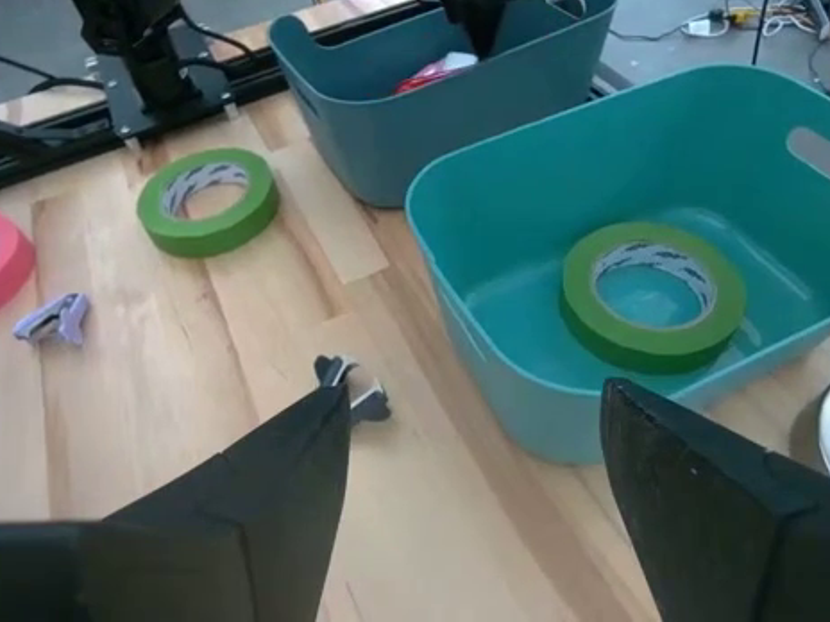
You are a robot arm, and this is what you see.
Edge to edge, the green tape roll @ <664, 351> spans 11.8 centimeters.
